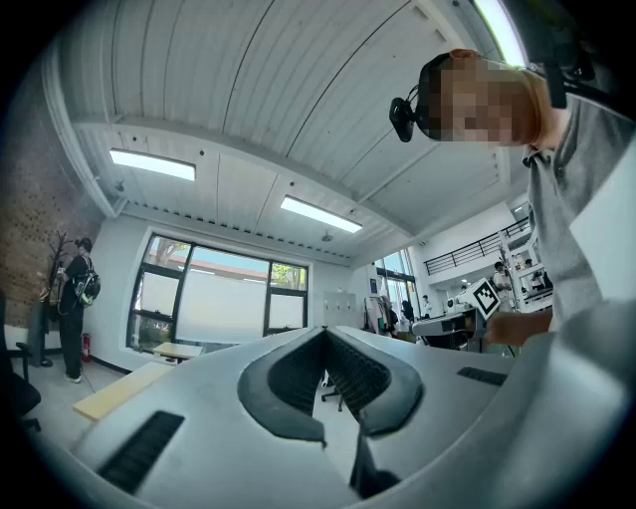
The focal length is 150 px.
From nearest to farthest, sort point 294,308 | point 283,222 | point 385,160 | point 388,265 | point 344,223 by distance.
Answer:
point 385,160, point 344,223, point 283,222, point 294,308, point 388,265

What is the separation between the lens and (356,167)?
162.3 centimetres

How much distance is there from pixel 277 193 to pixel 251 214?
714mm

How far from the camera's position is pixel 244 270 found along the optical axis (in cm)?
307.3

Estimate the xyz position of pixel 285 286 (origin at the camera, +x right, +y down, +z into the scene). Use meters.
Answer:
(-0.759, 0.737, 3.388)

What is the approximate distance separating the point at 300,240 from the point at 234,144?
2275 millimetres

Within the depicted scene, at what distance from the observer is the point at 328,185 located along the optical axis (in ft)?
5.593

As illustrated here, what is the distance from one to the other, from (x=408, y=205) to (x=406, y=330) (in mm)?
3476

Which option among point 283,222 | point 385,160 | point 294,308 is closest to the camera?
point 385,160

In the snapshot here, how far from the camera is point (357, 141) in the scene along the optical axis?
4.328ft

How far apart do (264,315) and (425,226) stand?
3.676 meters

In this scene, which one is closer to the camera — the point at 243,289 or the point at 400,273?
the point at 243,289

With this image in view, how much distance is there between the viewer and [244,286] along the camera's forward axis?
2.962 meters

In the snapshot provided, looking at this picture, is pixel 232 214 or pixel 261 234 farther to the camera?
pixel 261 234

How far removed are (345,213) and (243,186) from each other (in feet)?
5.264

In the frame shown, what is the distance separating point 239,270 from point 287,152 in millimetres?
2536

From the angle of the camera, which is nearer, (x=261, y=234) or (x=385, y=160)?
(x=385, y=160)

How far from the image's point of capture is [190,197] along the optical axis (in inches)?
74.49

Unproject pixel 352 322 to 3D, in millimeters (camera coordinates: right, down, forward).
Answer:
(760, 1491, 3086)

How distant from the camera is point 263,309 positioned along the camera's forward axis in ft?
9.781

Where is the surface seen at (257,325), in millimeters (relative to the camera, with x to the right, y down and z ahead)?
(-1247, 1450, 2804)

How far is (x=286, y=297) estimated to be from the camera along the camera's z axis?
10.787 feet

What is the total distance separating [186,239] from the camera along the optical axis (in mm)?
2472
